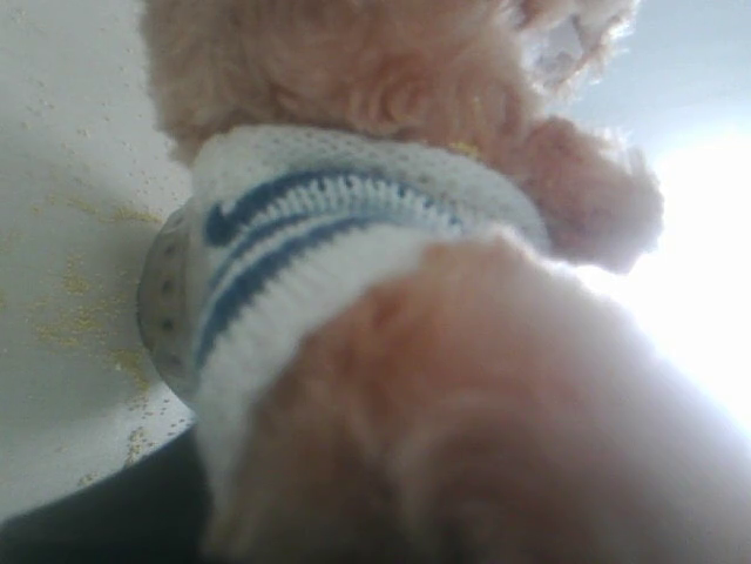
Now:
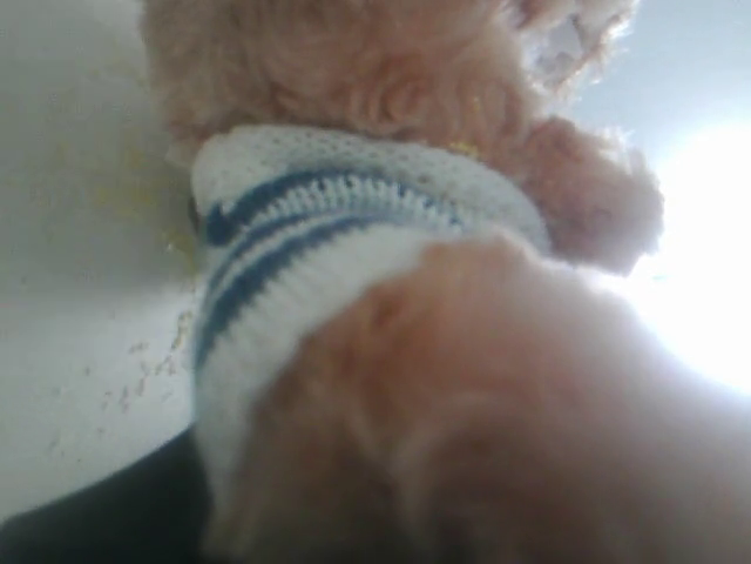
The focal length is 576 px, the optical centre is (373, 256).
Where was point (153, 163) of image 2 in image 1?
[97, 291]
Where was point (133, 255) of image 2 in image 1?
[79, 385]
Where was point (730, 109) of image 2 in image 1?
[681, 148]
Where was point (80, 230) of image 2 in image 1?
[23, 374]
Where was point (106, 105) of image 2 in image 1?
[47, 246]
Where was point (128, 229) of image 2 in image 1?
[73, 361]
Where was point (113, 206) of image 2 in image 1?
[57, 342]
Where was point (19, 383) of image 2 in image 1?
out of view
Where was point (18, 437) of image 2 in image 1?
out of view
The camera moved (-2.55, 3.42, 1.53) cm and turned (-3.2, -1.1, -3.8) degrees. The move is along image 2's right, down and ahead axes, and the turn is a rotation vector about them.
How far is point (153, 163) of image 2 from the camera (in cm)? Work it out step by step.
In image 1: (97, 291)
Lens distortion: small
Without the rotation = (97, 291) rotated by (3.2, 1.1, 3.8) degrees = (110, 241)
Shift in y = 241 − 163 = 78 px
Pixels from centre = 241 − 256 = -15 px
Depth = (focal length × move down − pixels from centre × move ahead) / shift = (576 × 3.42 − (-15) × 1.53) / 78 = (1969.92 − (-22.95)) / 78 = 1992.87 / 78 = 25.5 cm
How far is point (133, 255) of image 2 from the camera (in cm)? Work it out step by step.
In image 1: (79, 385)
Lens distortion: small
Without the rotation = (79, 385) rotated by (3.2, 1.1, 3.8) degrees = (89, 332)
Shift in y = 332 − 255 = 77 px
Pixels from centre = 332 − 256 = 76 px
Depth = (focal length × move down − pixels from centre × move ahead) / shift = (576 × 3.42 − 76 × 1.53) / 77 = (1969.92 − 116.28) / 77 = 1853.64 / 77 = 24.1 cm
